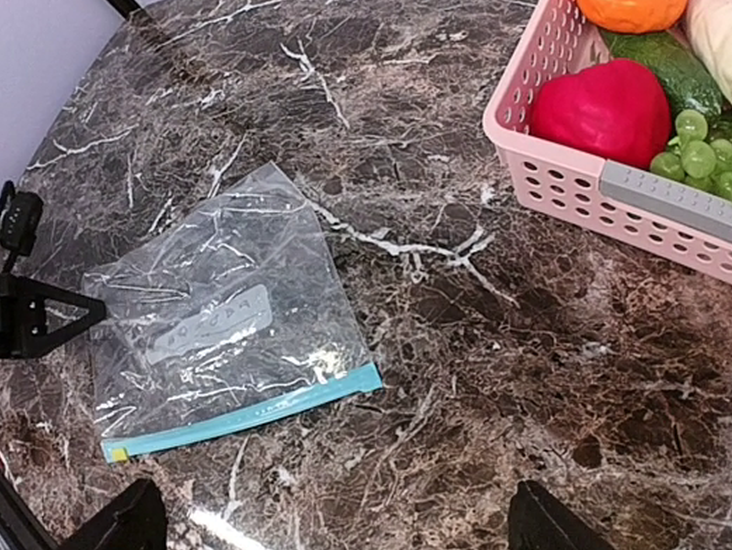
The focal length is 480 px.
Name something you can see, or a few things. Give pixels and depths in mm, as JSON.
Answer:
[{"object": "pink basket", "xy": [679, 203], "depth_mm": 171}, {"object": "grapes", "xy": [708, 161], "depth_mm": 193}, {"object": "dark pepper", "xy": [673, 66], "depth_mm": 220}]

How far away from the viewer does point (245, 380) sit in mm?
314

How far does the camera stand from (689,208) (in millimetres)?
168

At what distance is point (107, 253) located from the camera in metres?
0.431

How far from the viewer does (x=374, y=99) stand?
0.375m

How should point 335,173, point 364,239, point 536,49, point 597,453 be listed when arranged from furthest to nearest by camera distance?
point 335,173 > point 364,239 > point 536,49 > point 597,453

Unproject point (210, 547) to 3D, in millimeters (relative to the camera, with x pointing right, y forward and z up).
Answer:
(-100, 271, -180)

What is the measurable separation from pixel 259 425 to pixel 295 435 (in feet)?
0.091

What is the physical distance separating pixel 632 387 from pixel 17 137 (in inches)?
34.43

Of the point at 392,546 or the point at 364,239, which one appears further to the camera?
the point at 364,239

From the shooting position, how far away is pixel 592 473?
215 mm

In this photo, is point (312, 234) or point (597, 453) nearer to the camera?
point (597, 453)

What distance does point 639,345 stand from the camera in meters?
0.231

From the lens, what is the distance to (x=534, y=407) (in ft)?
0.790

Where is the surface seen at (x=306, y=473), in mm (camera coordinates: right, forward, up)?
(-34, 271, -119)

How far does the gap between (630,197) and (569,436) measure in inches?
4.87

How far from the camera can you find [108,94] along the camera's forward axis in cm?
58.8

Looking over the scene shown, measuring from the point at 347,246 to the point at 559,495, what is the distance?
20.5 cm
